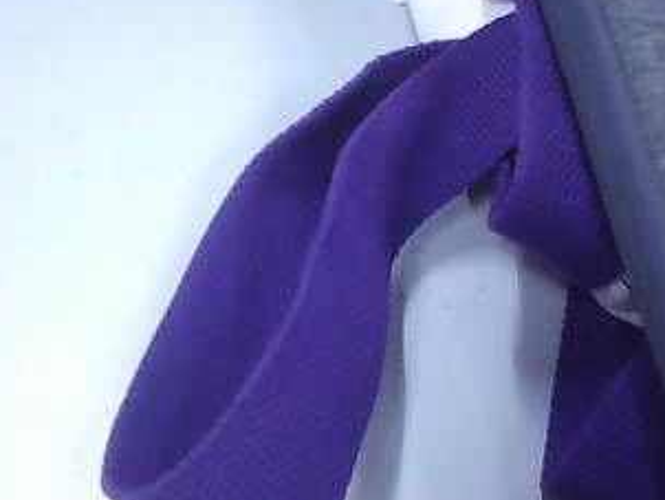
[request] Find the depth of point (465,78). Use centimetres. Reply in plain English.
[reply] The depth is 25.8 centimetres.
[request] Point (437,452) and point (146,137): how much farther off is the second one, in centimetres? Reply in plain English.
[reply] Point (146,137) sits 6.4 centimetres further back.
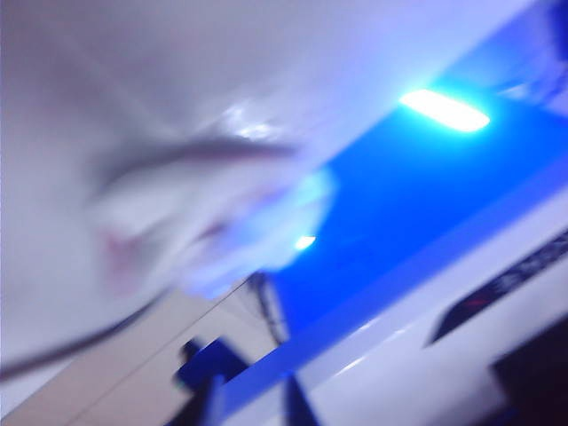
[request] Find the depth of point (147,184). Use centimetres. Reply in plain English.
[reply] The depth is 13.4 centimetres.
[request] Point (91,139) and point (295,189): how much farther off is the second one, in centimetres? Reply in plain English.
[reply] Point (295,189) sits 3.5 centimetres further back.
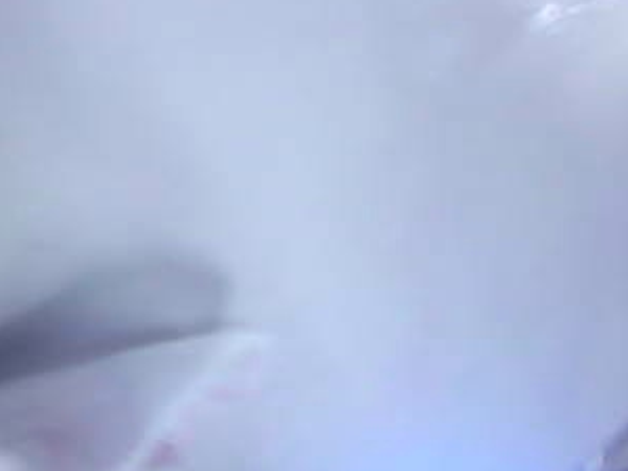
[request] Find the depth of point (250,220). Use centimetres. Reply in plain English.
[reply] The depth is 17.8 centimetres.
[request] Point (3,84) and point (289,271): how much farther off is the second one, in centimetres? Reply in plain English.
[reply] Point (289,271) sits 3.7 centimetres further back.
